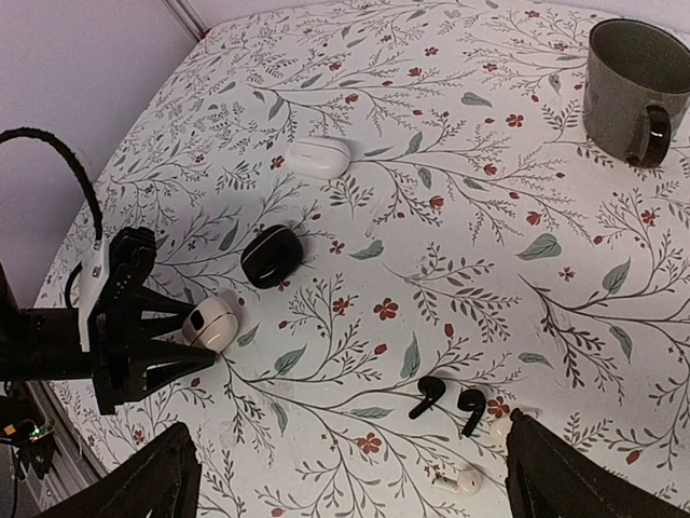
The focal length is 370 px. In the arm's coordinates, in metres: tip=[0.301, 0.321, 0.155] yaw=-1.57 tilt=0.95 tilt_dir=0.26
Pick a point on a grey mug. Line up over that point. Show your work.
Grey mug: pixel (638, 64)
Spot straight below the gripper: (428, 432)
Error right in the picture ≈ 0.221 m
Error up in the picture ≈ 0.230 m
Picture right, in the arm's axes = (cos(yaw), sin(yaw)) = (cos(-1.57), sin(-1.57)) = (0.001, -1.000)
Picture up, in the arm's axes = (-sin(yaw), cos(yaw)) = (1.000, 0.001)
Move = error right × picture right + error up × picture up = 0.221 × (0.001, -1.000) + 0.230 × (1.000, 0.001) = (0.230, -0.221) m
Goal = tip + move = (0.301, 0.321) + (0.230, -0.221) = (0.531, 0.100) m
Length of the move = √(0.230² + (-0.221)²) = 0.319 m
Lined up before moving (within 0.02 m)? 0.319 ≥ 0.02, so no
